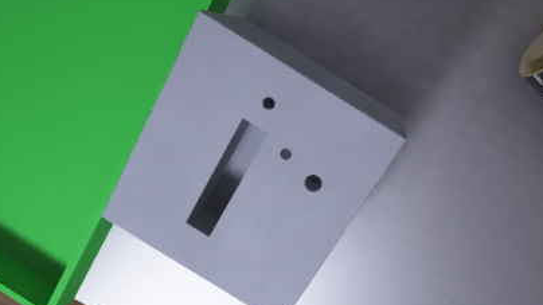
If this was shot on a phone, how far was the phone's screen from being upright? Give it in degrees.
72
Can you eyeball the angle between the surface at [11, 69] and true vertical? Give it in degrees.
90
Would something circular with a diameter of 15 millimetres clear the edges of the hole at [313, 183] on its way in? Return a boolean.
False
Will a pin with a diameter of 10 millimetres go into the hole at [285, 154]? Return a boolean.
False
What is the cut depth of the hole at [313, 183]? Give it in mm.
13
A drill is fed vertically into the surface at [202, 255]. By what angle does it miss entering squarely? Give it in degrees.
0
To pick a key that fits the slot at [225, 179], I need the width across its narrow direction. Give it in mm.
13
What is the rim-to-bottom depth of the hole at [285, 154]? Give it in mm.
3
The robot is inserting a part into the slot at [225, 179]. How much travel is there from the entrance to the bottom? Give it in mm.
23
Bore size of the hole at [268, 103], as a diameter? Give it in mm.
5
